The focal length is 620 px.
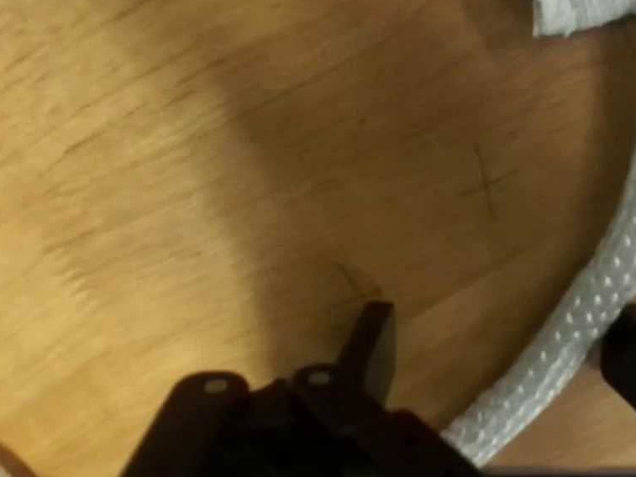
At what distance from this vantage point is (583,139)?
0.14m

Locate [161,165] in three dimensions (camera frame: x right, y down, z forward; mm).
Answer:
(-38, -18, 158)

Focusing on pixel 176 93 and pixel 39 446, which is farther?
pixel 39 446

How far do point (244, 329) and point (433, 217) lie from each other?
57mm

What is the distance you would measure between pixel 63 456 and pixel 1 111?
0.09 m

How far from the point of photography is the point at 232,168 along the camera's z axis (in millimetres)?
156

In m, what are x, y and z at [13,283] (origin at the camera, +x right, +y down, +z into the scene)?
(-0.078, 0.012, 0.168)

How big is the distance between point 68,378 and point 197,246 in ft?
0.17

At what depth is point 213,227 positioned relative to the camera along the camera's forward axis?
0.524ft

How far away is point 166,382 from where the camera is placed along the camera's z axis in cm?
16.9

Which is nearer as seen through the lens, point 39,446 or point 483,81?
point 483,81

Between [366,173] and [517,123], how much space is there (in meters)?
0.04

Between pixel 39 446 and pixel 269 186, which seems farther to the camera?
pixel 39 446

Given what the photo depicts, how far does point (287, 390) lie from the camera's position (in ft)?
0.39

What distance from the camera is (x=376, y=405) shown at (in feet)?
0.35

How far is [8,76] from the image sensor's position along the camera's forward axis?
0.520 ft

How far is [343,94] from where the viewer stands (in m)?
0.15

